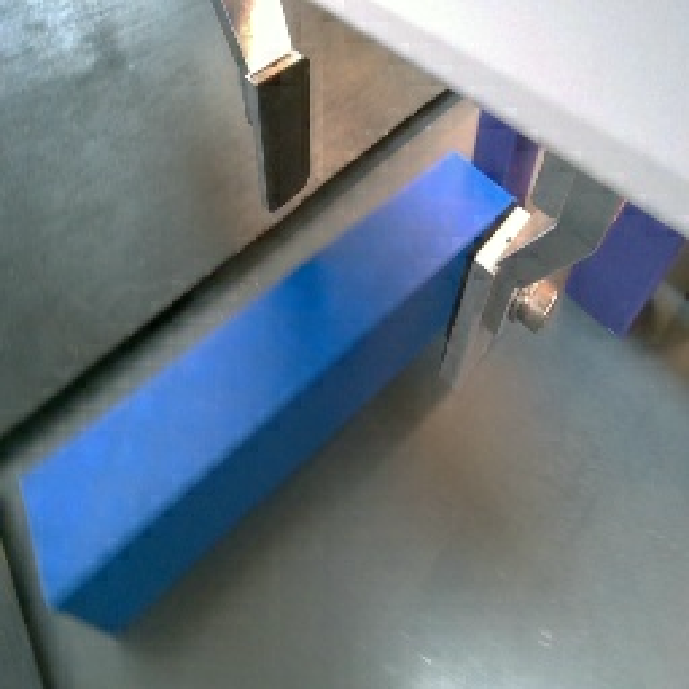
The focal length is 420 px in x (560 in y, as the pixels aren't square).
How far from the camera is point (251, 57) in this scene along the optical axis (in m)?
0.148

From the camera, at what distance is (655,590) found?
0.144 m

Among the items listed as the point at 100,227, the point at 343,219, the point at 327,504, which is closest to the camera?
the point at 327,504

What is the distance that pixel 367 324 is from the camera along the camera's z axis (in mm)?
155

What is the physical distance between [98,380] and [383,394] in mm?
133

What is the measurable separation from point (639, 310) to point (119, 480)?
211mm

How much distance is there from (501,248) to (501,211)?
0.069 metres

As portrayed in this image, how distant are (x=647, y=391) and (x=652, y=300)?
0.042m

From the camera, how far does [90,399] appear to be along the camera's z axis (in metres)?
0.192

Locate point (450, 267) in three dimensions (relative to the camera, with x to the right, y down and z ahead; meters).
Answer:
(0.047, -0.025, 0.173)

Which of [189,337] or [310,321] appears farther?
[189,337]

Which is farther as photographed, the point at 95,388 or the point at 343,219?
the point at 343,219

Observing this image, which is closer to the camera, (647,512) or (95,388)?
(647,512)

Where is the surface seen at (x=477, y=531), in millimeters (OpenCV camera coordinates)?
(53, 51, 156)

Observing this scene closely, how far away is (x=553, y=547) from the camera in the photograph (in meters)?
0.152

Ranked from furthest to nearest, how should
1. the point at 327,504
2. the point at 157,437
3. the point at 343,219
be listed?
the point at 343,219
the point at 327,504
the point at 157,437

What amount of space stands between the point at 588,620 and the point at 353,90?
8.82 inches

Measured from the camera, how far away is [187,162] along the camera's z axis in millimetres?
207

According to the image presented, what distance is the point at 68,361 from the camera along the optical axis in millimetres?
186

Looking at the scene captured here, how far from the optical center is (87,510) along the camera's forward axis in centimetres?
13.0

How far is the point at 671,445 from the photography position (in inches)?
6.59

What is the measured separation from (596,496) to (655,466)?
0.027 metres

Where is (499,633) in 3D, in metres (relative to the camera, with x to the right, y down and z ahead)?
(0.055, 0.072, 0.140)
